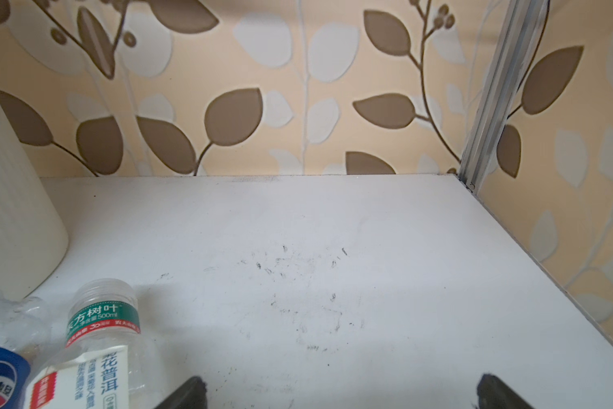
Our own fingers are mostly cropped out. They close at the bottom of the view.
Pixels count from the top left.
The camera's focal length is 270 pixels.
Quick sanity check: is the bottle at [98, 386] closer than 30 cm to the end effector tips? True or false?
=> True
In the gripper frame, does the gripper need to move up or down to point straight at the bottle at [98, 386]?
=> Down
